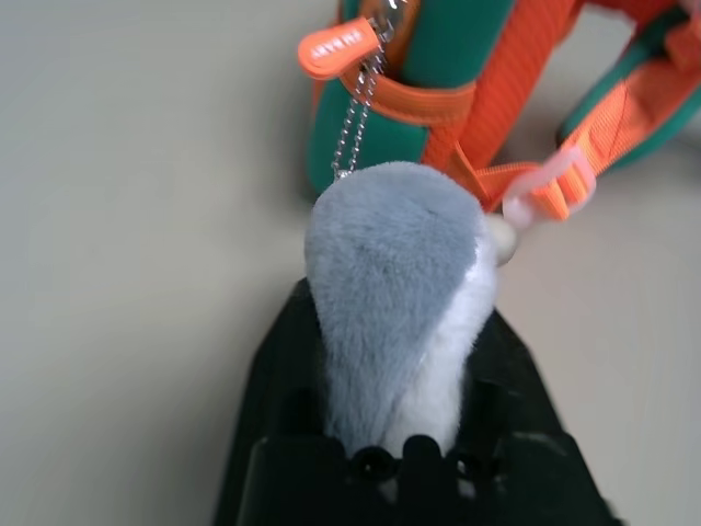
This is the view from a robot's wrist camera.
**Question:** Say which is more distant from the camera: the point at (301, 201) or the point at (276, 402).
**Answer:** the point at (301, 201)

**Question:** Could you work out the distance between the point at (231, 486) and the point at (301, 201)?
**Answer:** 19.5 centimeters

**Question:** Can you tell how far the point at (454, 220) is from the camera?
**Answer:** 9.9 centimeters

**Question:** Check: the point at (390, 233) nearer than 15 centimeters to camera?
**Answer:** yes

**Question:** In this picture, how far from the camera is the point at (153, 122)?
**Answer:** 25.7 centimeters

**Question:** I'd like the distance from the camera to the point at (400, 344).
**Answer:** 8.7 centimeters

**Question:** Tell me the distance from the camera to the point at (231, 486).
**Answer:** 6.5 centimeters

